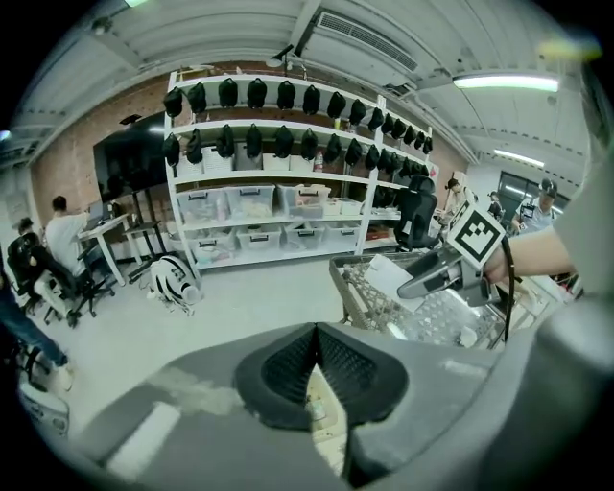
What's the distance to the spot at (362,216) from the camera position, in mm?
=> Looks like 1625 mm.
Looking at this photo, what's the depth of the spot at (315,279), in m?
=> 1.50 m or so.
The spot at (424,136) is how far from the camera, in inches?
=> The spot at (424,136) sits about 49 in away.
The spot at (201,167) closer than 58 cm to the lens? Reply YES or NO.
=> NO
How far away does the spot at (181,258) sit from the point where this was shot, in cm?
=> 133 cm from the camera.
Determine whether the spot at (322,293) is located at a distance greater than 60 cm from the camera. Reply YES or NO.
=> YES
